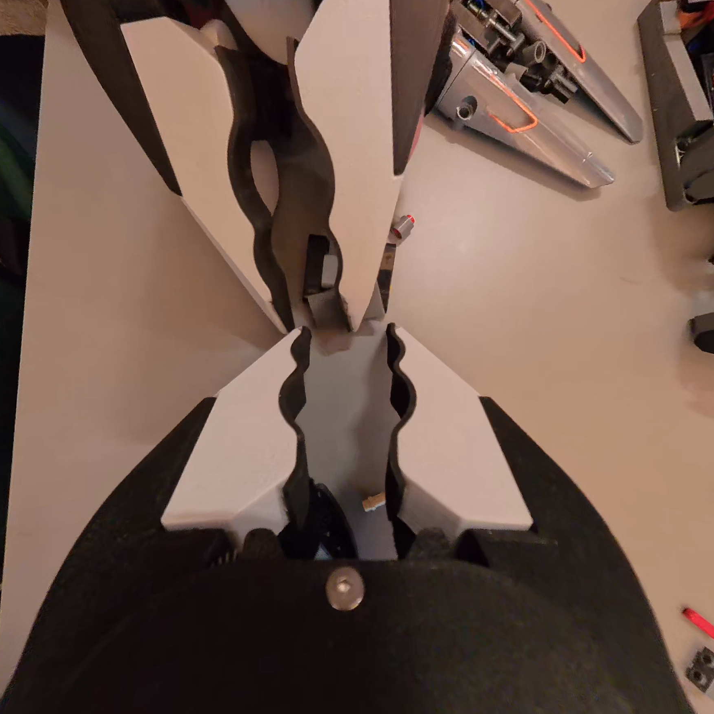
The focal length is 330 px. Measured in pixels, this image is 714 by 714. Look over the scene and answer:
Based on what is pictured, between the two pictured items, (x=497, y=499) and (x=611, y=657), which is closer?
(x=611, y=657)

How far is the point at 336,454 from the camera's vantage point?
0.154 metres

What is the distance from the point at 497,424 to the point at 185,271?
6.12 inches

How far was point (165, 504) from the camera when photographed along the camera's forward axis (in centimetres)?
6.3

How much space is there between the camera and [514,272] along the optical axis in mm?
161

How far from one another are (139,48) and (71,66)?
0.144m

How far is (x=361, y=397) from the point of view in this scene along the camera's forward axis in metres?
0.156

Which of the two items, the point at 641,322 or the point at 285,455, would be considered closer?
the point at 285,455

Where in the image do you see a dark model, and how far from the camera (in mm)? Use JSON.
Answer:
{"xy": [699, 117], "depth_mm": 147}

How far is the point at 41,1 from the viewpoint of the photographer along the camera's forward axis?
447 millimetres

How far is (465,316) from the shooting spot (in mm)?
159

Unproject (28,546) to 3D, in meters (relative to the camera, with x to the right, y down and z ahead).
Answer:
(-0.155, 0.090, 0.150)

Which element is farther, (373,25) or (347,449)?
(347,449)

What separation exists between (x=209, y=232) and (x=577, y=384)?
0.555 feet

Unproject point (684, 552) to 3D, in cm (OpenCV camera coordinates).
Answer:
(14.6, 8.7, 14.9)

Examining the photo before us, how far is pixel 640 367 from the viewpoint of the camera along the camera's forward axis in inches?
6.14

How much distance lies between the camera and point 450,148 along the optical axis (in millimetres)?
166

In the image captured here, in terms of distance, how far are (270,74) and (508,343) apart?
0.147m
